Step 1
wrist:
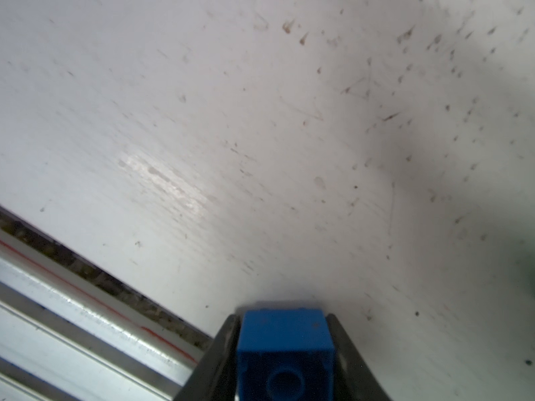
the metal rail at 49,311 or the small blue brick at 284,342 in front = the small blue brick
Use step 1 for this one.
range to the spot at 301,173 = 8.7 centimeters
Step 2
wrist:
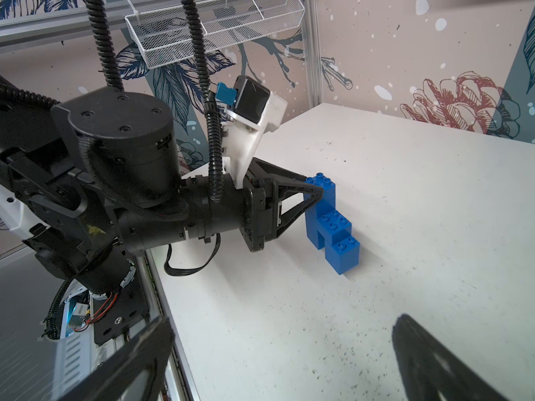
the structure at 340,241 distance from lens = 28.4 centimeters
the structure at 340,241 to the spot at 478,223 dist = 23.4 centimeters
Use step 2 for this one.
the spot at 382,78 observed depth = 64.8 centimeters
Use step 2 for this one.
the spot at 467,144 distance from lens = 46.6 centimeters
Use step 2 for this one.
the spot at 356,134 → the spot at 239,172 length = 50.6 centimeters
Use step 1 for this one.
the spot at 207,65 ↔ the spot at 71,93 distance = 5.0 centimeters
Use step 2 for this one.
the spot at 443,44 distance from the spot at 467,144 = 23.1 centimeters
